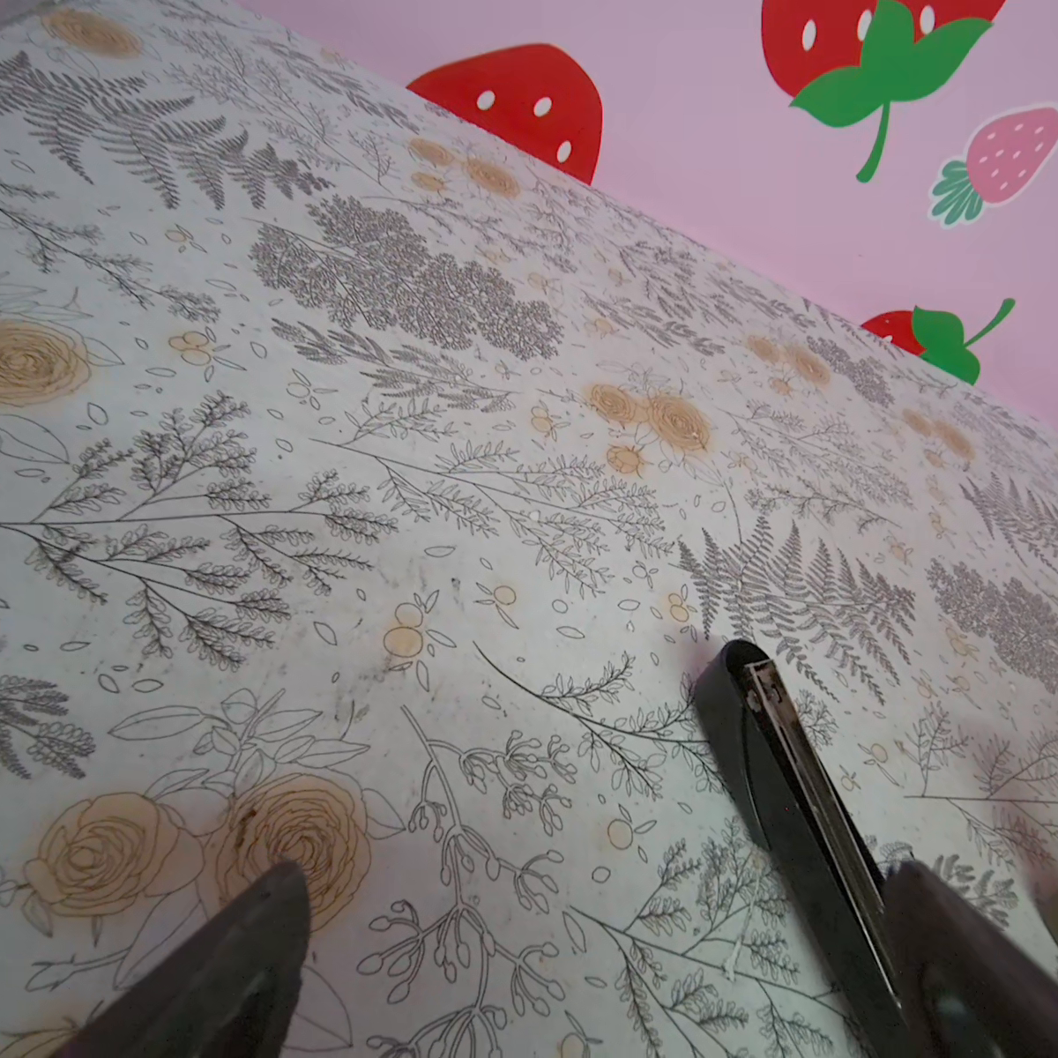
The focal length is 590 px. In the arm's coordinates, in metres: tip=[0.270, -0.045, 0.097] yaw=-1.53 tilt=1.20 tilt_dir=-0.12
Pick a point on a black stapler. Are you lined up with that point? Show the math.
Black stapler: pixel (779, 778)
Where the gripper would land if it went straight down: (466, 976)
Offset right in the image: about 0.094 m
Offset up in the image: about 0.053 m
Image right, in the arm's axes = (cos(yaw), sin(yaw)) = (cos(-1.53), sin(-1.53)) = (0.041, -0.999)
Image up, in the arm's axes = (-sin(yaw), cos(yaw)) = (0.999, 0.041)
Move = offset right * image right + offset up * image up = 0.094 * (0.041, -0.999) + 0.053 * (0.999, 0.041) = (0.057, -0.092) m
Target = tip + move = (0.270, -0.045) + (0.057, -0.092) = (0.327, -0.137) m
Distance to move = sqrt(0.057^2 + (-0.092)^2) = 0.108 m
Lined up (within 0.02 m)? 0.108 >= 0.02, so no
